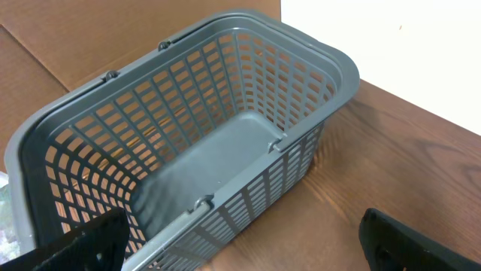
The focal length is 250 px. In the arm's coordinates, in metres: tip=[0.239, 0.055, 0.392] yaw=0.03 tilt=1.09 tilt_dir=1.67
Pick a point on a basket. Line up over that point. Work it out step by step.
Basket: pixel (316, 52)
Where the gripper would land: below the image
Gap right in the image ≈ 0.091 m
Gap up in the image ≈ 0.276 m
Image right, in the arm's axes = (cos(yaw), sin(yaw)) = (cos(0.03), sin(0.03)) = (1.000, 0.030)
Image up, in the arm's axes = (-sin(yaw), cos(yaw)) = (-0.030, 1.000)
Move = gap right · image right + gap up · image up = 0.091 · (1.000, 0.030) + 0.276 · (-0.030, 1.000) = (0.083, 0.279) m
Target = tip + move = (0.239, 0.055) + (0.083, 0.279) = (0.322, 0.334) m
Distance to move = √(0.083² + 0.279²) = 0.291 m
Lined up before moving (within 0.02 m)? 0.291 ≥ 0.02, so no
